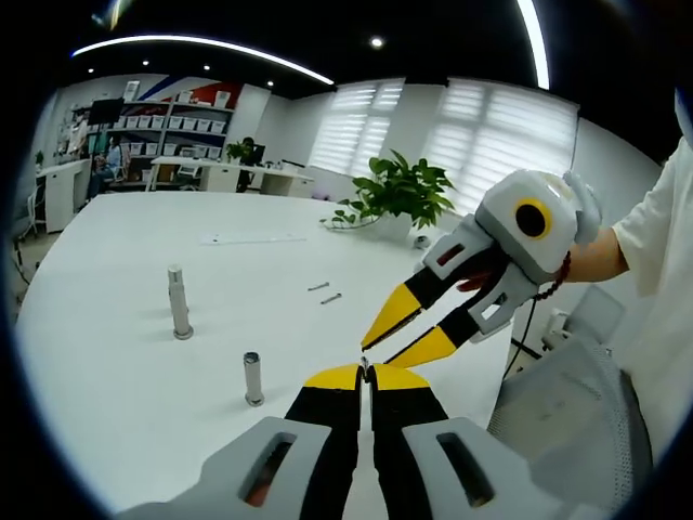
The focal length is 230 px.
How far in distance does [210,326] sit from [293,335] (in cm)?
11.0

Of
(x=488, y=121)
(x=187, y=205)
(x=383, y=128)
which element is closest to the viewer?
(x=187, y=205)

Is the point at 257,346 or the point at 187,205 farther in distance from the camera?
the point at 187,205

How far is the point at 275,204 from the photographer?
0.941m

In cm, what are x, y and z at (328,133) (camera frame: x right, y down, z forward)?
(-62.6, -242.7, 374.7)

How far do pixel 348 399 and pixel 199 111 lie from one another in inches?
215.91

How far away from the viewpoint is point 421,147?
255.2 cm

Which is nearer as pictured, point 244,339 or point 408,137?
point 244,339

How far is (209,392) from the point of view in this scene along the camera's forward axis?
0.154 m

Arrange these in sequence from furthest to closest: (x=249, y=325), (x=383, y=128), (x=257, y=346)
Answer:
1. (x=383, y=128)
2. (x=249, y=325)
3. (x=257, y=346)

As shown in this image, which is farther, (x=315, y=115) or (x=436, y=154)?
(x=315, y=115)

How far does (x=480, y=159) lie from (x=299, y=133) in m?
3.900

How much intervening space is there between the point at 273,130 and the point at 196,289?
5667 millimetres

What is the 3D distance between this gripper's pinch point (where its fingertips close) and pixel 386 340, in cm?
21.7

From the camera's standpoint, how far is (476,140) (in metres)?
2.079

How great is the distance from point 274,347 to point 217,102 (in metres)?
5.360

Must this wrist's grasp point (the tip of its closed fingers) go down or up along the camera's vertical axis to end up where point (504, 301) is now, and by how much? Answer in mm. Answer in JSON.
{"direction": "up", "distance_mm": 32}

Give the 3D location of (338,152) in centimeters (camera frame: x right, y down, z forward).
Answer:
(-40.8, -191.4, 358.0)

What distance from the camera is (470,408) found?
0.738ft

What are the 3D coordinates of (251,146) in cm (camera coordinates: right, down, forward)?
(-169.4, -179.7, 288.2)

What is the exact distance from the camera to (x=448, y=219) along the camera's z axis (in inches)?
95.11

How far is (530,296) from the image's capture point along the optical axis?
5.30 inches

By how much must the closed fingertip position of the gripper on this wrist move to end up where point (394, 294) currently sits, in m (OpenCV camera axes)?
(0.017, -0.039, 0.030)

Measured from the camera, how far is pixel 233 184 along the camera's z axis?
7.953ft

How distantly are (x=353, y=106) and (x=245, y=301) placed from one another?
162.77 inches

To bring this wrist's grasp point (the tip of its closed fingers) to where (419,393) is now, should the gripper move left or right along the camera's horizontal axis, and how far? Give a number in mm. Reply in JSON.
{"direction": "right", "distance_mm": 18}

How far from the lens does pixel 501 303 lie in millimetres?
140
